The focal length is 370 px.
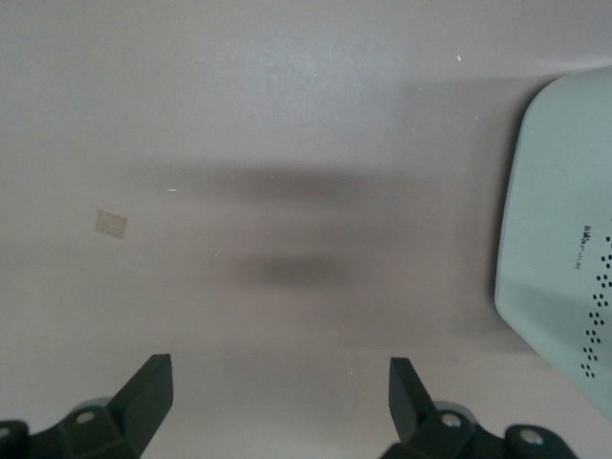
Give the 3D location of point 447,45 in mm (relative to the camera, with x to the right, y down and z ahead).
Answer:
(124, -166, 328)

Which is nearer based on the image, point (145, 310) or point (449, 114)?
point (449, 114)

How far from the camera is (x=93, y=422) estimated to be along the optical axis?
0.10m

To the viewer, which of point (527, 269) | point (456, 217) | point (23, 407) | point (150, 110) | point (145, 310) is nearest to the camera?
point (527, 269)

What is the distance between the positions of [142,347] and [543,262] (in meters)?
0.40

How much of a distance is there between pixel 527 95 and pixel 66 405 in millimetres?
593

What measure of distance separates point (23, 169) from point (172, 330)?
21.6cm

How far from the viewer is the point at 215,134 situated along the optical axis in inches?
13.66

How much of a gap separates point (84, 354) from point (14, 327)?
0.08 m

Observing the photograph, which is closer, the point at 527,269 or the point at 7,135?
the point at 527,269

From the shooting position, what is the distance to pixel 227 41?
0.33 m

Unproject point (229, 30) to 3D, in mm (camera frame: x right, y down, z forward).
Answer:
(-69, -177, 323)

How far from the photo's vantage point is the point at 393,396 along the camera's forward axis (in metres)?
0.14

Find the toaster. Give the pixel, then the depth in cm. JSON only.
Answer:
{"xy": [563, 277], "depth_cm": 27.0}

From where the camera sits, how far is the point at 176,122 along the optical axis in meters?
0.34

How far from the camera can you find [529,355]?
1.361ft

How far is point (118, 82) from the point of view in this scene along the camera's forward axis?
0.33 m

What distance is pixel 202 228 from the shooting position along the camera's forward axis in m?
0.37
